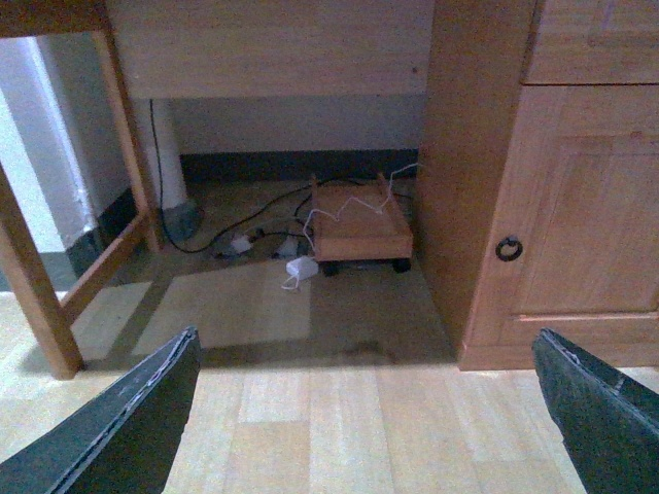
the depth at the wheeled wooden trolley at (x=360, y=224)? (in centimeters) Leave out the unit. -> 114.1
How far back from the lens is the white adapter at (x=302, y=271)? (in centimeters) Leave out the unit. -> 107.3
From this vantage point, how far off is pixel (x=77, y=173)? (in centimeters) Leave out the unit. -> 97.3
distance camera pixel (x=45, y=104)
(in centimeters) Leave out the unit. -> 87.9
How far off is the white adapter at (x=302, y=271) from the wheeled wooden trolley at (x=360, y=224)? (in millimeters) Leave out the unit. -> 213
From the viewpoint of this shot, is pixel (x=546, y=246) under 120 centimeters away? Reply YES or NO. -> YES
